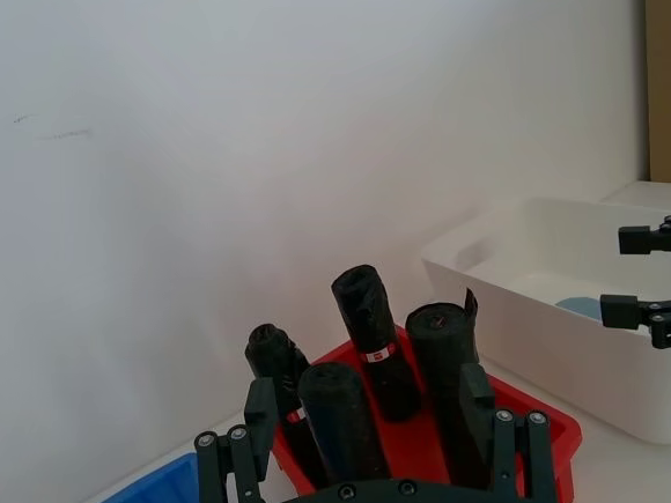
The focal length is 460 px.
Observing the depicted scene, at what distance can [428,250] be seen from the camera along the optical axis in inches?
21.33

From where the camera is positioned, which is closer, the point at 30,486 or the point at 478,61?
the point at 30,486

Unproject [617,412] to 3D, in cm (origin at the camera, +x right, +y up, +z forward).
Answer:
(22.9, -13.1, 36.5)

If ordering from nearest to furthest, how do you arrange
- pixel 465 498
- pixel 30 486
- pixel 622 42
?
pixel 465 498 → pixel 30 486 → pixel 622 42

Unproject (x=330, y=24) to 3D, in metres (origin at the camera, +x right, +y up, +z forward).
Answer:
(-0.006, 0.251, 0.494)

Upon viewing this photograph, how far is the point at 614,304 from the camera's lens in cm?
24.7

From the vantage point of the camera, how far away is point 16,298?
0.414 metres

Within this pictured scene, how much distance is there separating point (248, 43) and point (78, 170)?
0.676 ft

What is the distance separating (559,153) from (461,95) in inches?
8.76

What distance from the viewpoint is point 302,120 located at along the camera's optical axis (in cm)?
50.5

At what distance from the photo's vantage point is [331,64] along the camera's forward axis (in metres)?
0.506

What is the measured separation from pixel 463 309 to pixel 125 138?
0.343 meters

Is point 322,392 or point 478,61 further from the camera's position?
point 478,61

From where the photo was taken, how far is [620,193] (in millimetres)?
783

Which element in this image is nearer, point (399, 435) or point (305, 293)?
point (399, 435)

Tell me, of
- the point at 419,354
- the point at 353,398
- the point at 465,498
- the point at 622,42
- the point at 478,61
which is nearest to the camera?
the point at 465,498

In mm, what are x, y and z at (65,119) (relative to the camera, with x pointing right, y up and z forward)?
(-241, 118, 407)

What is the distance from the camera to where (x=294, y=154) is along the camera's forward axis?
509 millimetres

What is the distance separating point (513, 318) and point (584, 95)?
1.579 ft

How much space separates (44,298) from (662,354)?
0.505 metres

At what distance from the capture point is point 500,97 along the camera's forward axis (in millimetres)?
626

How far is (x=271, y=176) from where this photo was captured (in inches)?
19.78

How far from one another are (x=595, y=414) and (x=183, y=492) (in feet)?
1.186
